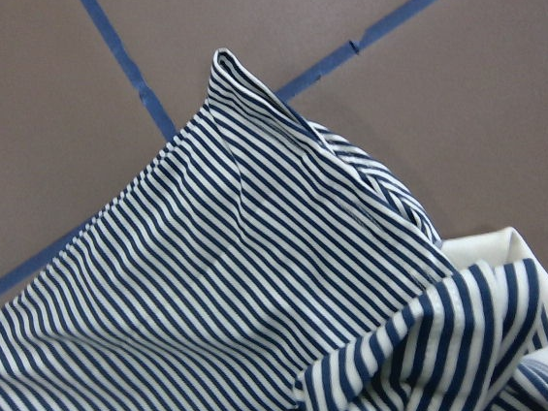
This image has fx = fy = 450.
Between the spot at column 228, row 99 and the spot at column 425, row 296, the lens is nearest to the spot at column 425, row 296.
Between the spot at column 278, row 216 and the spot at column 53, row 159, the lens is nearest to the spot at column 278, row 216.
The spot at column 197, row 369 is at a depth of 26.2cm.
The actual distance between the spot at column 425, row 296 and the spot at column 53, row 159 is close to 25.0cm.
